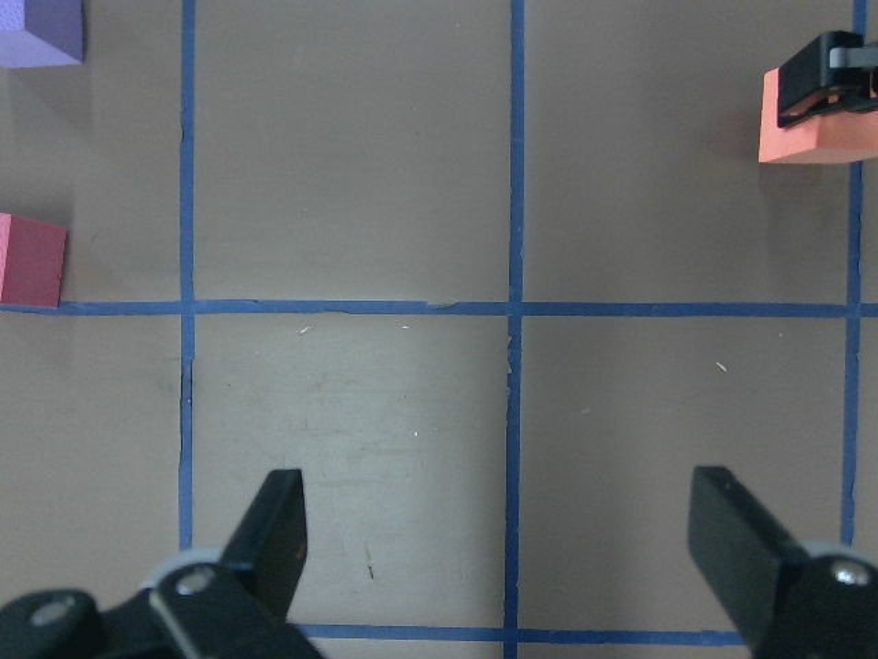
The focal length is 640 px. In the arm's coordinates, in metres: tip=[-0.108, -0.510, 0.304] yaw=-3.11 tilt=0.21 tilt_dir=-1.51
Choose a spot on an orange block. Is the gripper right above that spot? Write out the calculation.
Orange block: at (837, 137)
Going straight down, the gripper lands at: (479, 384)
Offset right in the image ≈ 0.217 m
Offset up in the image ≈ 0.152 m
Image right, in the arm's axes = (cos(yaw), sin(yaw)) = (cos(-3.11), sin(-3.11)) = (-1.000, -0.032)
Image up, in the arm's axes = (-sin(yaw), cos(yaw)) = (0.032, -1.000)
Move = offset right × image right + offset up × image up = 0.217 × (-1.000, -0.032) + 0.152 × (0.032, -1.000) = (-0.212, -0.159) m
Goal = tip + move = (-0.108, -0.510) + (-0.212, -0.159) = (-0.320, -0.669) m
Distance to move = √((-0.212)² + (-0.159)²) = 0.265 m
Lined up (within 0.02 m)? 0.265 ≥ 0.02, so no
